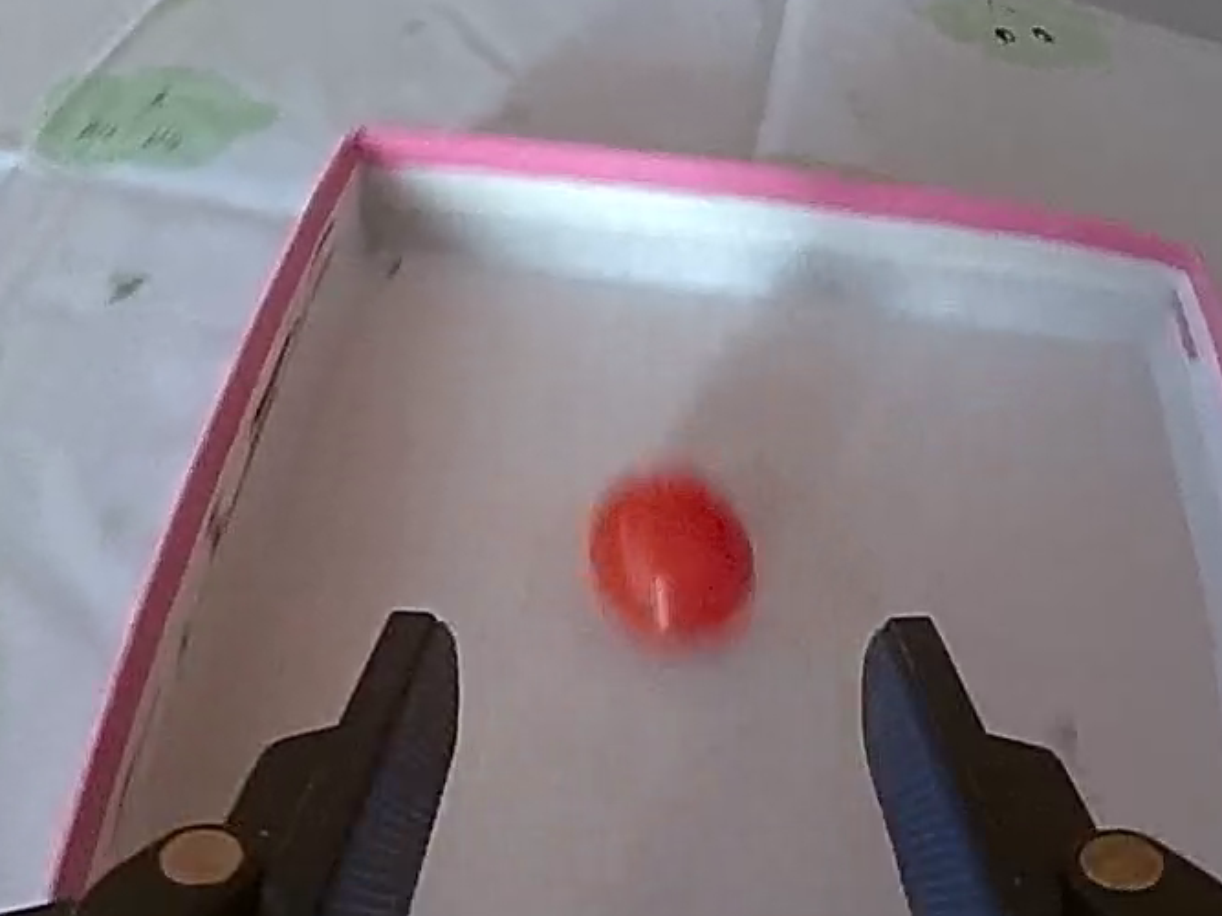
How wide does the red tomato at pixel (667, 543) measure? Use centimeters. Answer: Best guess: 2.5 centimeters.
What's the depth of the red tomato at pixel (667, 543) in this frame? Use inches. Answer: The red tomato at pixel (667, 543) sits about 6.9 inches away.
